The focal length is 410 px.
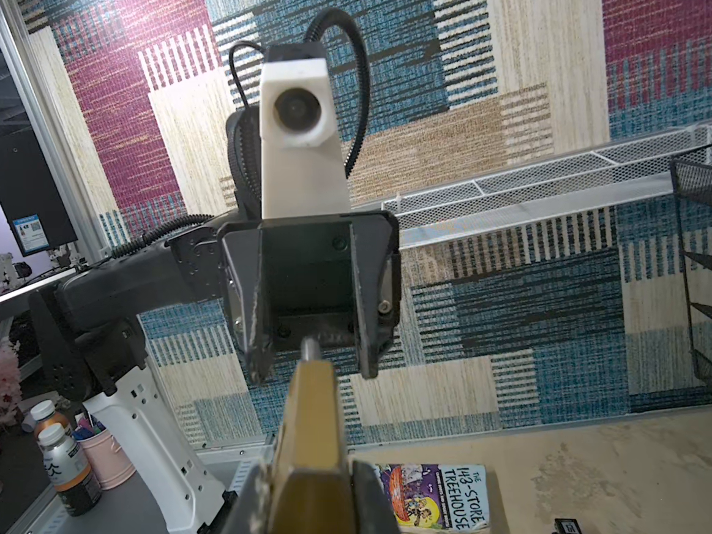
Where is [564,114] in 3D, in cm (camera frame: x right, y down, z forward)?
(29.8, -20.8, 63.6)

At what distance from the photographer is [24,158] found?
30.03 inches

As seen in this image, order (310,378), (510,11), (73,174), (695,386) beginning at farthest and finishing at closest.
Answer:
(695,386) > (73,174) > (510,11) > (310,378)

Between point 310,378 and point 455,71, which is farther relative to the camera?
point 455,71

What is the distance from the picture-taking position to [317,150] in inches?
8.17

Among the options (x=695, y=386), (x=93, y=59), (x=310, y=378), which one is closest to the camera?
(x=310, y=378)

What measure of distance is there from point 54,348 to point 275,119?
0.359 m

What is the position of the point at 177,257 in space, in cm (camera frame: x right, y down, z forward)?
(-14.7, -0.7, 32.5)

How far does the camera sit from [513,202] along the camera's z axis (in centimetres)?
63.5

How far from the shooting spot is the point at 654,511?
0.561 metres

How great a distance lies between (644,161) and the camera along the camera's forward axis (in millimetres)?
601

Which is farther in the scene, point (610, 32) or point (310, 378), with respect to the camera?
point (610, 32)

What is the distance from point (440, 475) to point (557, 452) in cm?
18.1

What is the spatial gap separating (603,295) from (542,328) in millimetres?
102

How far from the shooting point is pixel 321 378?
102 millimetres

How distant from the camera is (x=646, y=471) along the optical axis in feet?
2.010

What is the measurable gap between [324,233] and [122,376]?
34.6cm

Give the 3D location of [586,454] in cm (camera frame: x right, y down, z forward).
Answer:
(33.2, 25.7, 65.6)

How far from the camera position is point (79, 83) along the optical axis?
0.652 m

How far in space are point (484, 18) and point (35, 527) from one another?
1134mm

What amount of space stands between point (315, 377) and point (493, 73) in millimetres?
631

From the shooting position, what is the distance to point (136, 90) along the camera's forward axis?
2.136 ft

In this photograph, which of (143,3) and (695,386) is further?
(695,386)
